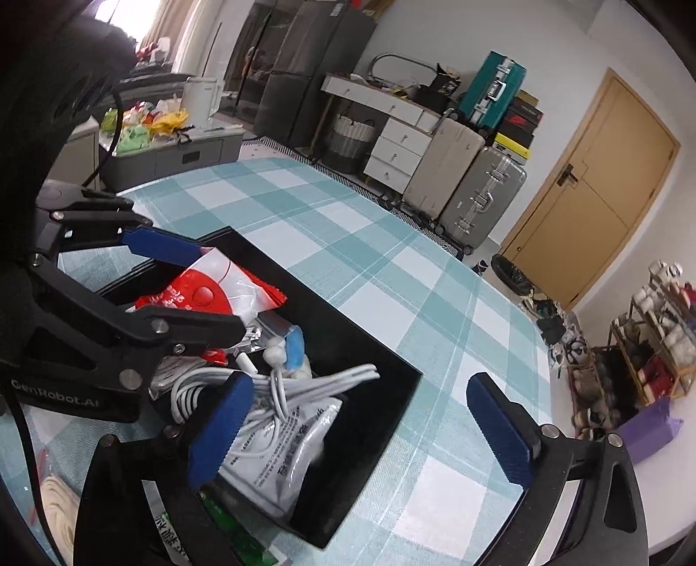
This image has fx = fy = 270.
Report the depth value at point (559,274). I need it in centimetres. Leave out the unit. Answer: 183.3
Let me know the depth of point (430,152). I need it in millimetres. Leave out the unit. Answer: 1511
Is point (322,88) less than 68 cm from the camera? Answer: no
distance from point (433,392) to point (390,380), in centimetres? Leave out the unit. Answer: 10.2
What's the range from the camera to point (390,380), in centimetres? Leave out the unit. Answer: 16.8
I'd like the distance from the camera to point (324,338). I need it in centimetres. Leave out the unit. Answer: 17.9
